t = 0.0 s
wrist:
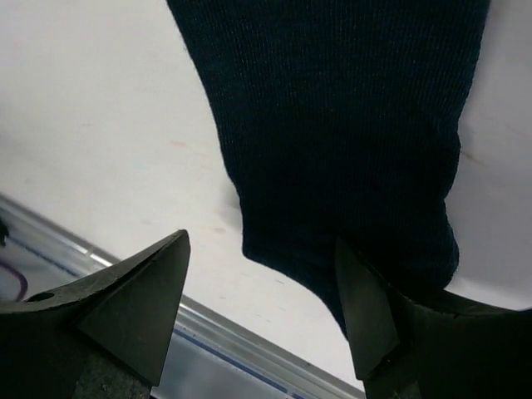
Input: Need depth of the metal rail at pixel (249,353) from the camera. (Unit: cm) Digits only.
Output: 29.1
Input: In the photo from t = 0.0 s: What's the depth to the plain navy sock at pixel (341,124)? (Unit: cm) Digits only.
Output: 10.9
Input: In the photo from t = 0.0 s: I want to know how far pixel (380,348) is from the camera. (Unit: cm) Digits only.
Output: 8.5
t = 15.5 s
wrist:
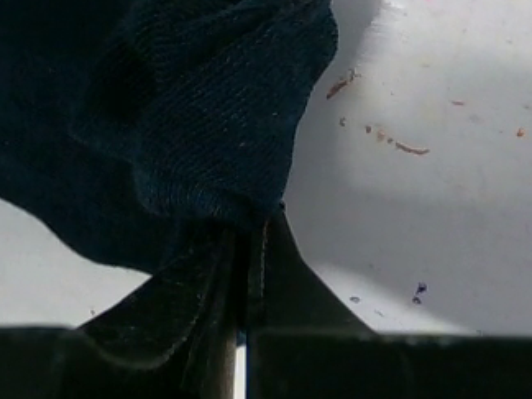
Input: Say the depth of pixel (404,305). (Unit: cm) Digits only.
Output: 15.2
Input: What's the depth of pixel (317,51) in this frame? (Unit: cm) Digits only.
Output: 11.6
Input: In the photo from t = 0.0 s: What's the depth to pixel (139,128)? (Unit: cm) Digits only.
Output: 15.4
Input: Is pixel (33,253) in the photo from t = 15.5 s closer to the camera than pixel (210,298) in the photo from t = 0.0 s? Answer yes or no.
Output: Yes
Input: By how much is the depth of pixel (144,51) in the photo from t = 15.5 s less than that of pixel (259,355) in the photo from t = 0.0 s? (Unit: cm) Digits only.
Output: 17.0
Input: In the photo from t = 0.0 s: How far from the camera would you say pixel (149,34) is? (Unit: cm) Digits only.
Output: 11.8
